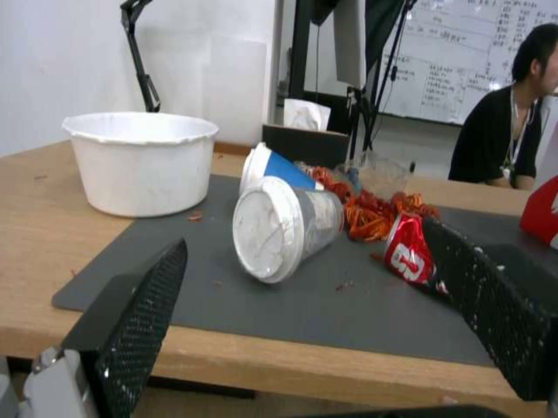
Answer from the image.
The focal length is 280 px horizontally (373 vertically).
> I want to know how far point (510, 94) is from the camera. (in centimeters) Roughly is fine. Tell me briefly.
Point (510, 94) has a depth from the camera of 163 centimeters.
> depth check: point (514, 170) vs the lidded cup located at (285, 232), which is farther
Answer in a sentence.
Of point (514, 170) and the lidded cup located at (285, 232), the one sitting further away is point (514, 170).
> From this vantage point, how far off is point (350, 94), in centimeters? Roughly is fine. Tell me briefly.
Point (350, 94) has a depth from the camera of 229 centimeters.
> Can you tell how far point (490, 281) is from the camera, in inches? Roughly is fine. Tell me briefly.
Point (490, 281) lies at roughly 3 inches from the camera.
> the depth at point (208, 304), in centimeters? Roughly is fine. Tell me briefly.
The camera is separated from point (208, 304) by 28 centimeters.
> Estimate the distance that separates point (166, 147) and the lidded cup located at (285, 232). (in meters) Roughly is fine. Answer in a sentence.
The real-world distance between point (166, 147) and the lidded cup located at (285, 232) is approximately 0.21 meters.
